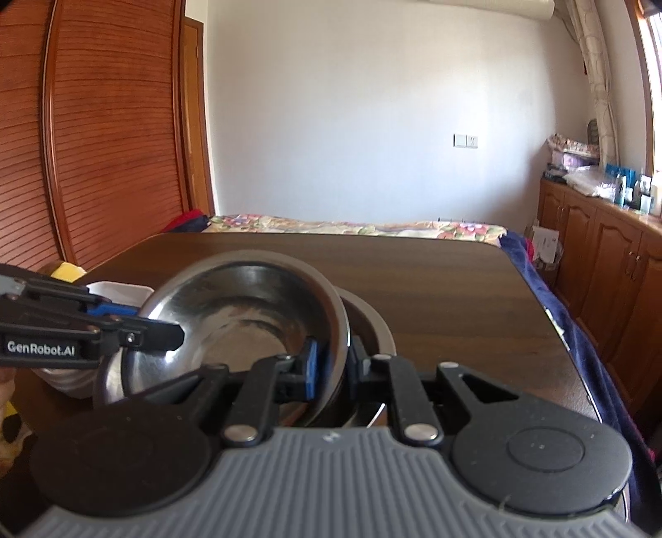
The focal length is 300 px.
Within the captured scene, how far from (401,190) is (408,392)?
208.5 cm

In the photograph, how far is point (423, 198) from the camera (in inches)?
78.87

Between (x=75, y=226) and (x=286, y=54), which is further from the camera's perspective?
(x=286, y=54)

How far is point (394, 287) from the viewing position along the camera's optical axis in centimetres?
32.4

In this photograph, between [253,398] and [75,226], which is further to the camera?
[75,226]

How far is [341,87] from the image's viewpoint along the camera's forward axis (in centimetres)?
181.7

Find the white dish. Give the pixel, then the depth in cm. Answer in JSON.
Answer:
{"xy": [120, 292], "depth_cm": 27.9}

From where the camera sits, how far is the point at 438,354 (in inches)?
8.77

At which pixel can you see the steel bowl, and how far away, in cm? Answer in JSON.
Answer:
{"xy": [248, 306], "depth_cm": 18.1}

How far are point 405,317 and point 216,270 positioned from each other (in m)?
0.17

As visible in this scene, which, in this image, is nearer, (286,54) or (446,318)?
(446,318)

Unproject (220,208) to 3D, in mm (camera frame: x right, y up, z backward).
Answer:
(-962, 530, -2416)

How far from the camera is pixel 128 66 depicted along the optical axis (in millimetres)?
790

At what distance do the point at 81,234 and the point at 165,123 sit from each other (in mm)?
636

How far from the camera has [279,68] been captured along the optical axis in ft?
6.02

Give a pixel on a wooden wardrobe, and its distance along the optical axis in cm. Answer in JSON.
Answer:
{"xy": [104, 124], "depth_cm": 77.4}

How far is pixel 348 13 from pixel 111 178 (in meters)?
1.85

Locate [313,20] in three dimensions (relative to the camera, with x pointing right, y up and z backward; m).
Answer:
(-0.152, 1.784, -1.630)

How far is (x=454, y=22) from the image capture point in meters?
1.42

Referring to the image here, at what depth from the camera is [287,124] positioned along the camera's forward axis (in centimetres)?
200.7
